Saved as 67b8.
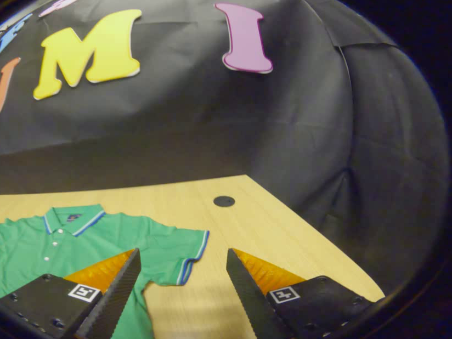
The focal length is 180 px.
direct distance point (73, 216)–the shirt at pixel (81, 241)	11 cm.
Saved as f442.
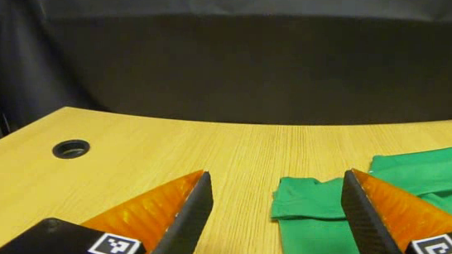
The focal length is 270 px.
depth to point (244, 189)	26 cm.
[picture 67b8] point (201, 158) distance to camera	49 cm.
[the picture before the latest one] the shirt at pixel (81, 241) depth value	21 cm.
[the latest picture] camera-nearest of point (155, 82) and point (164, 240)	Point (164, 240).
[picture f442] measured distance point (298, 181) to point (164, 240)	19 cm.
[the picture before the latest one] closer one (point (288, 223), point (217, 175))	Point (288, 223).
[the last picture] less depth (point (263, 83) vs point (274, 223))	Point (274, 223).
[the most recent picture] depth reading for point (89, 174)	30 cm.
